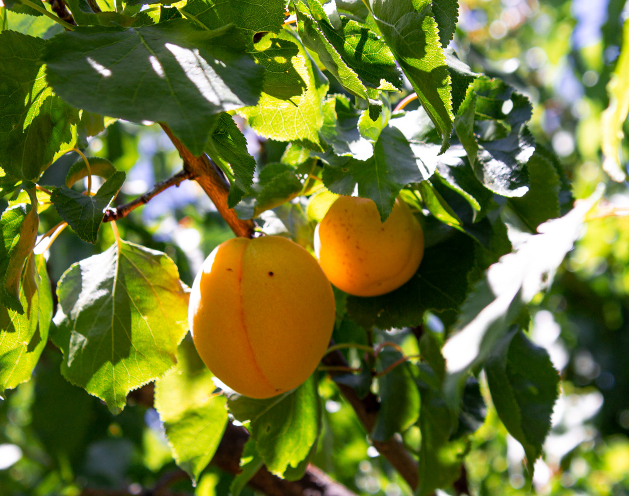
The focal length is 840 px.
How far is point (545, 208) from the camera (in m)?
0.333
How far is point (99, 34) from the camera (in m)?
0.242
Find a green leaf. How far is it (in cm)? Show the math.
Location: (155, 75)
Endpoints: (45, 60), (260, 89)
Span in the image = √((260 − 45)² + (89 − 60)²) = 217 px
True span ≈ 5.9 cm
Distance = focal length × true span / span in the image = 840 × 5.9 / 217 = 22.8 cm
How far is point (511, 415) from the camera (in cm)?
32.5
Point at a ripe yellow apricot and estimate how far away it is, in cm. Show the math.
Location: (261, 314)
Endpoints: (256, 238), (266, 397)
Span in the image = √((266 − 256)² + (397 − 238)²) = 159 px
True span ≈ 5.6 cm
Distance = focal length × true span / span in the image = 840 × 5.6 / 159 = 29.6 cm
